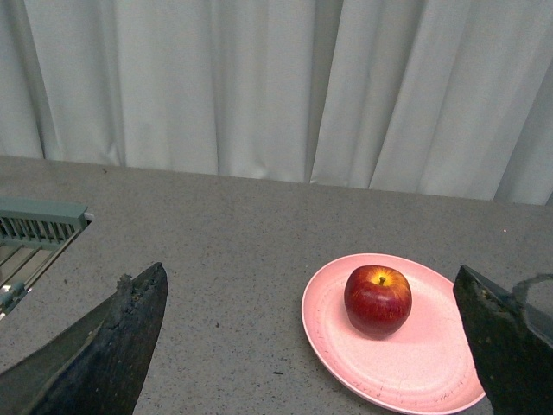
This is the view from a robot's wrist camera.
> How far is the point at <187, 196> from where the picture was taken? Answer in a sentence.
Relative to the camera, the point at <187, 196> sits at a depth of 0.674 m.
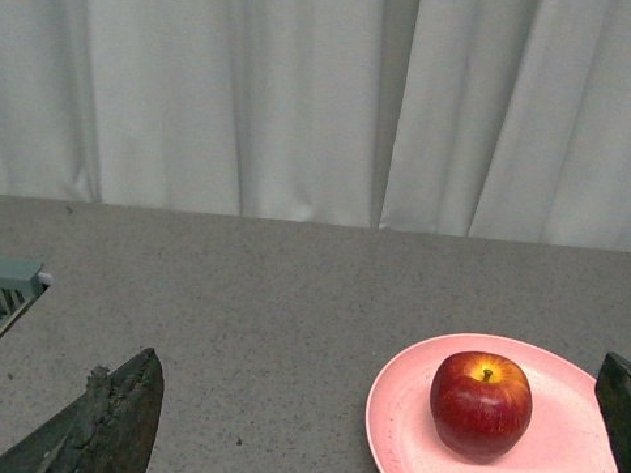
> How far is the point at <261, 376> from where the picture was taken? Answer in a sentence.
Relative to the camera, the point at <261, 376> sits at a depth of 0.484 m.
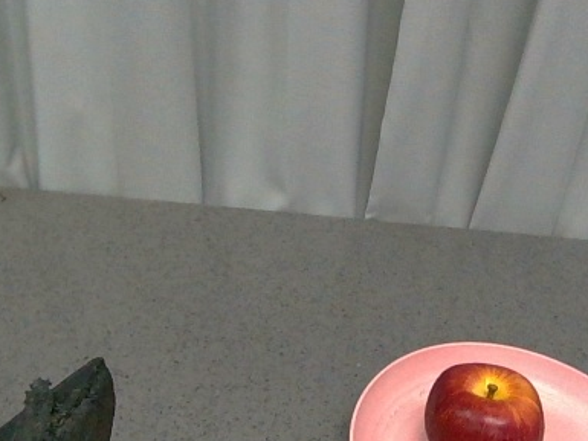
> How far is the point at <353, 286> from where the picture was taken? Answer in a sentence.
Relative to the camera, the point at <353, 286> sits at a depth of 0.622 m.
